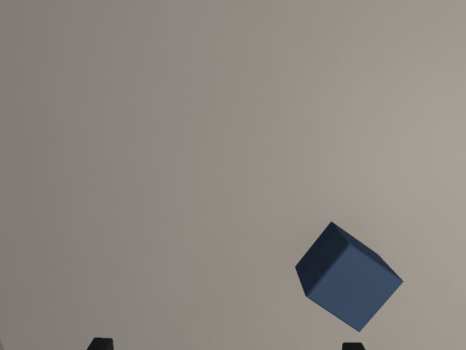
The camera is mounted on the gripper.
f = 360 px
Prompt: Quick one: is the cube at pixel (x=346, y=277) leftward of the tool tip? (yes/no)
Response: No.

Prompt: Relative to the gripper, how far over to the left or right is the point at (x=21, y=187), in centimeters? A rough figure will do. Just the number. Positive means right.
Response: -14

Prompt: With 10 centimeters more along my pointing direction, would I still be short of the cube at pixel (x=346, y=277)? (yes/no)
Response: No.

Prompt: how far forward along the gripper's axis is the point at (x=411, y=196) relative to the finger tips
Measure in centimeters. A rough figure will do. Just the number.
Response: 9

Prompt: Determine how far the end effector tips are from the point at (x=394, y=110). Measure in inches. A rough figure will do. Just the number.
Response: 7

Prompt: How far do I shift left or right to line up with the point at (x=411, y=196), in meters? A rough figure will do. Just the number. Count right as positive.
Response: 0.12

